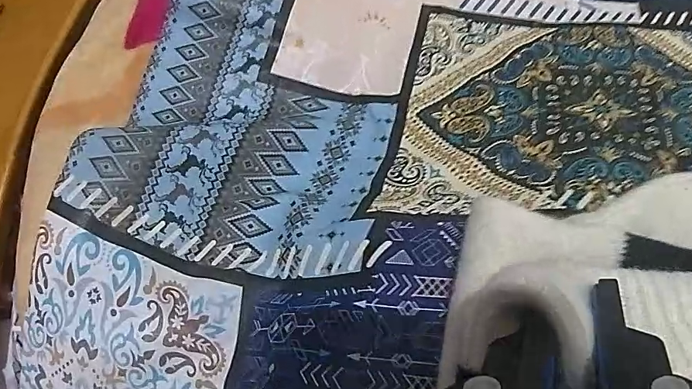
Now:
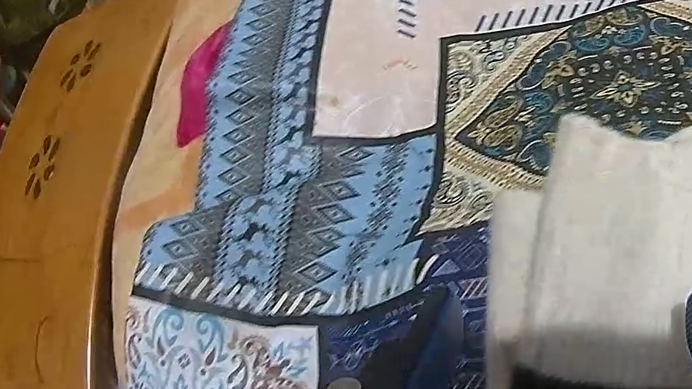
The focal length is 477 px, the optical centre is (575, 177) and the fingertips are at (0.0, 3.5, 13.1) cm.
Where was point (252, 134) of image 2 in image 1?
[207, 55]
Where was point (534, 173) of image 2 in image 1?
[498, 175]
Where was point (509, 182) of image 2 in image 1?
[470, 177]
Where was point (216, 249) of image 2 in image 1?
[147, 175]
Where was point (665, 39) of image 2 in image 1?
[647, 69]
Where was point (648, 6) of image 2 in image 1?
[636, 32]
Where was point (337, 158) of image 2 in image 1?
[290, 104]
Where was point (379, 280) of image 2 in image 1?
[321, 252]
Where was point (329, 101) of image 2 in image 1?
[294, 41]
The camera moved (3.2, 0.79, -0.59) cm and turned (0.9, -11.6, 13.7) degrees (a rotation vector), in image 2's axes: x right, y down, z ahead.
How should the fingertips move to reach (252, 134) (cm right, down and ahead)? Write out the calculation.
Match in image 1: (207, 55)
Lens distortion: too large to triangulate
Depth by eye ≈ 27.0 cm
Right of the camera ≈ -22.0 cm
Down from the camera ≈ -2.9 cm
From the fingertips = (right, down, depth) - fingertips = (-22.0, -2.9, 27.0) - (0.0, 3.5, 13.1) = (-22.0, -6.4, 13.9) cm
Between the fingers? no
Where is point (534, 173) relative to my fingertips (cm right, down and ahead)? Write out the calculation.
Match in image 1: (498, 175)
Lens distortion: small
With the camera's turn undone = (498, 175) rotated by (-0.9, 11.6, -13.7) degrees = (597, 189)
Parallax in x = 597 - 534 = 63 px
Pixels from centre = 597 - 575 = 22 px
Depth = (focal length · move right - pixels from centre · move ahead) / parallax = (477 · 3.2 - 22 · (-0.59)) / 63 = (1526.4 - (-12.98)) / 63 = 1539.38 / 63 = 24.4 cm
Right of the camera = (x - centre x) · depth / focal length = (534 - 575) · 24.4 / 477 = -2.1 cm
Down from the camera = (y - centre y) · depth / focal length = (173 - 177) · 24.4 / 477 = -0.2 cm
From the fingertips = (right, down, depth) - fingertips = (-2.1, -0.2, 24.4) - (0.0, 3.5, 13.1) = (-2.1, -3.7, 11.3) cm
Between the fingers? no
